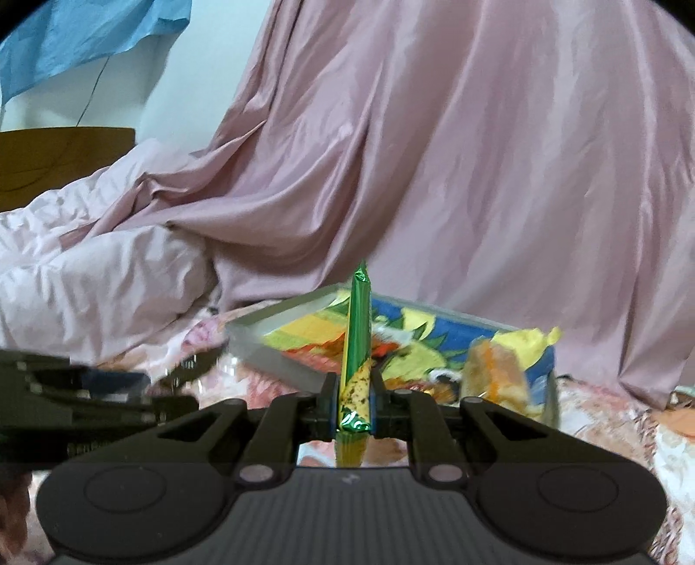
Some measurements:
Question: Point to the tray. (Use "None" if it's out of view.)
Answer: (x=278, y=363)

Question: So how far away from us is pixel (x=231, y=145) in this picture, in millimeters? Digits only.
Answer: 559

